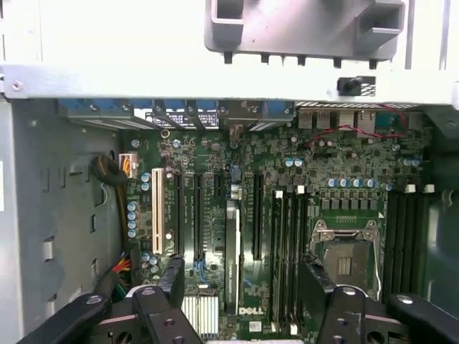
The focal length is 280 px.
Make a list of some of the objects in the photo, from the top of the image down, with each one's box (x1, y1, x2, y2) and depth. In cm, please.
- gray plastic bracket: [211, 0, 244, 46]; 26.0 cm
- gray plastic bracket: [355, 0, 404, 54]; 27.7 cm
- green motherboard: [123, 118, 431, 343]; 29.6 cm
- black cable bundle: [90, 155, 128, 247]; 22.7 cm
- black RAM module: [282, 194, 298, 327]; 30.3 cm
- black RAM module: [295, 195, 308, 327]; 29.6 cm
- black RAM module: [270, 197, 289, 333]; 28.8 cm
- blue cable: [194, 259, 209, 285]; 29.7 cm
- black cable bundle: [93, 269, 120, 298]; 23.7 cm
- silver heatsink: [181, 296, 219, 338]; 29.9 cm

